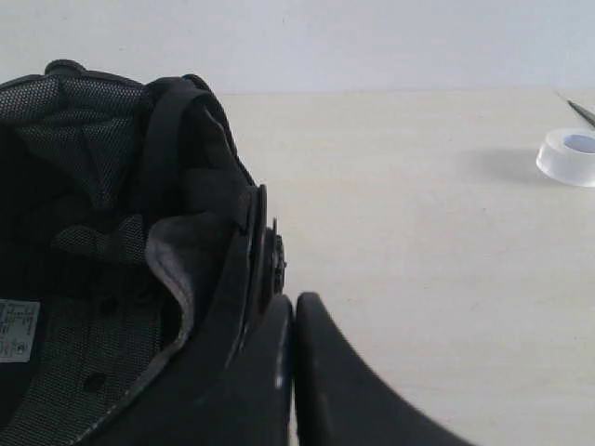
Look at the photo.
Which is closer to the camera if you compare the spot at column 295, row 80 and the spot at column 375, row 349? The spot at column 375, row 349
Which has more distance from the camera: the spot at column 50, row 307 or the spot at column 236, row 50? The spot at column 236, row 50
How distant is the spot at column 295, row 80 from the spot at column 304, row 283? 0.412 metres
